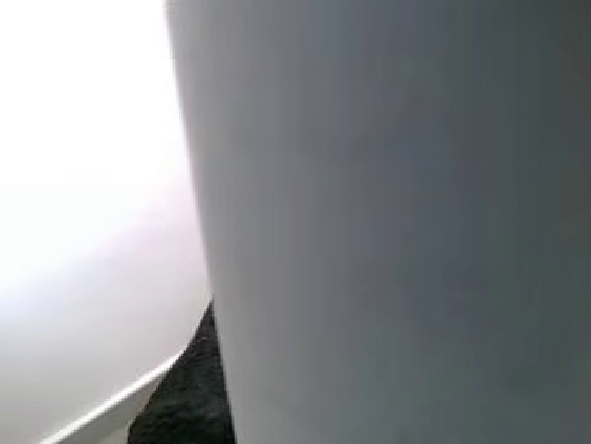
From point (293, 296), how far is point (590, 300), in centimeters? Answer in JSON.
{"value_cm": 2.5}

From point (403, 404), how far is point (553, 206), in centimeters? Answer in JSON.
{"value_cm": 2.3}

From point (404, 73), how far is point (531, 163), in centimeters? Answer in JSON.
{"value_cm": 1.1}

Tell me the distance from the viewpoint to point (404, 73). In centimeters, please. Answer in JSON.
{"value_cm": 4.4}

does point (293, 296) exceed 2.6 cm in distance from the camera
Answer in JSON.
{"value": true}

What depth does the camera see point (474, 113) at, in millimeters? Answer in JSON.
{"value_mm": 43}

